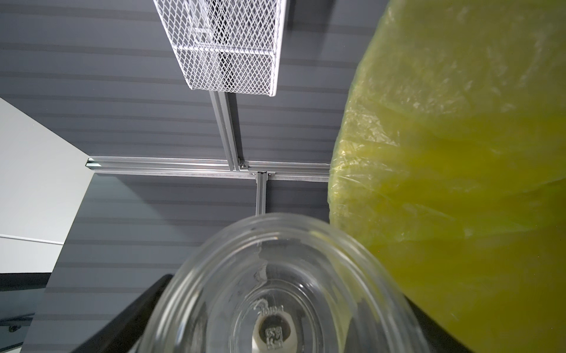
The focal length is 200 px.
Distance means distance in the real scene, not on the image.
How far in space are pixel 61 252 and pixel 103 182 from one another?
0.200 m

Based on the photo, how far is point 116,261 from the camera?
54.7 centimetres

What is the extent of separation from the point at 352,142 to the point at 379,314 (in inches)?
5.63

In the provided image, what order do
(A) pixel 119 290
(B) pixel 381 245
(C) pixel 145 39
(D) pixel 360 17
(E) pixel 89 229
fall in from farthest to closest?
(E) pixel 89 229 → (A) pixel 119 290 → (C) pixel 145 39 → (D) pixel 360 17 → (B) pixel 381 245

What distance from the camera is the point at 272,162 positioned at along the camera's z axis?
0.657 m

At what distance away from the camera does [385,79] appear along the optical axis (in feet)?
0.459

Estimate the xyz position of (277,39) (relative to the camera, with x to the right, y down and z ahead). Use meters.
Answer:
(0.003, -0.113, 0.179)

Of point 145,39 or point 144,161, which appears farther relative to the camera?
point 144,161

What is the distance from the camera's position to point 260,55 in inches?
7.84

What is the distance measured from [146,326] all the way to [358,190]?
17.3 cm

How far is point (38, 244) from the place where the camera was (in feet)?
4.475

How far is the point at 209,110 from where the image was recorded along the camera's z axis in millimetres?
452

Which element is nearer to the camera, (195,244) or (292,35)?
(292,35)

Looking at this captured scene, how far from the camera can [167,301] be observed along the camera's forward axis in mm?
63

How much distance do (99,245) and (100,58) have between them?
47.3cm

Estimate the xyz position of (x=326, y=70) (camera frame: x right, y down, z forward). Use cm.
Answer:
(9.5, -17.3, 35.7)

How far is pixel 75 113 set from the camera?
46.3 centimetres
